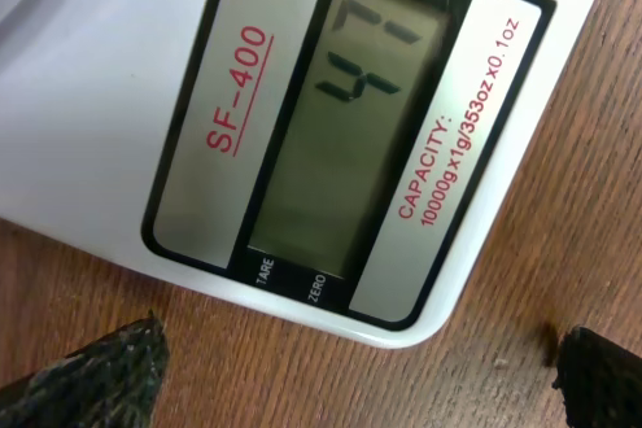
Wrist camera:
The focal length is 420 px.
What direction, left or right, puts the gripper in line with the white digital kitchen scale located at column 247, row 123? Use a full sentence.

Horizontally, the white digital kitchen scale is offset from the gripper to the left.

Which vertical way does the arm shift, in its camera's picture, to aim straight at the white digital kitchen scale? Use a full sentence.

For the fingers to point right at the white digital kitchen scale, the wrist-cam view says move up.

